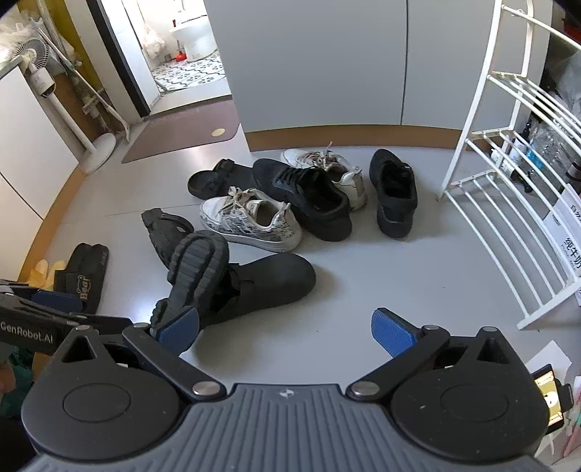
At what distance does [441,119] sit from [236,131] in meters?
0.73

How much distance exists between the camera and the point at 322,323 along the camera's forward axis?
0.54 meters

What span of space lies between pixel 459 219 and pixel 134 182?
3.677 ft

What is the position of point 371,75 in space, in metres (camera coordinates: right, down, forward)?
(0.222, -0.454, 0.587)

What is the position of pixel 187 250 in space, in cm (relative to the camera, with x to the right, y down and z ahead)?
(-19.6, 0.7, 50.3)

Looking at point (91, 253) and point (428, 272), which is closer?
point (428, 272)

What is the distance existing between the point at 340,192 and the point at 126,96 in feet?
4.20

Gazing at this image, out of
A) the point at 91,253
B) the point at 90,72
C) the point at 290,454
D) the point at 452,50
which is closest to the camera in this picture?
the point at 290,454

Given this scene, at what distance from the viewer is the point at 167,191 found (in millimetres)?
842

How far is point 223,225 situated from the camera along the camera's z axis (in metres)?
0.65

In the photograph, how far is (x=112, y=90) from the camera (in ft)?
3.37

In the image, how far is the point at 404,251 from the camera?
59.3 centimetres

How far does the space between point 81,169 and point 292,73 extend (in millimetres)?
1113

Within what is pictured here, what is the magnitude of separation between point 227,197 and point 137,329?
62.8cm

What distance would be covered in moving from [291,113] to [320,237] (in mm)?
383

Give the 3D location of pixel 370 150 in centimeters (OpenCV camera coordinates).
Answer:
(26.2, -30.5, 79.2)

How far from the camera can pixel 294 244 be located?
0.62 meters

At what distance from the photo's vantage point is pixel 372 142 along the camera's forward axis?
2.593 feet

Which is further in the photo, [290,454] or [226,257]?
[226,257]

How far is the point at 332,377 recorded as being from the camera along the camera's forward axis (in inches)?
18.68

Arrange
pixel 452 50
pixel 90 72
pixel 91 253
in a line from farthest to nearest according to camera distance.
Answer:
pixel 90 72 → pixel 91 253 → pixel 452 50

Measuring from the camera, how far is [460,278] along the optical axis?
0.53 m

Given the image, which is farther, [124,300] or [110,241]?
[110,241]
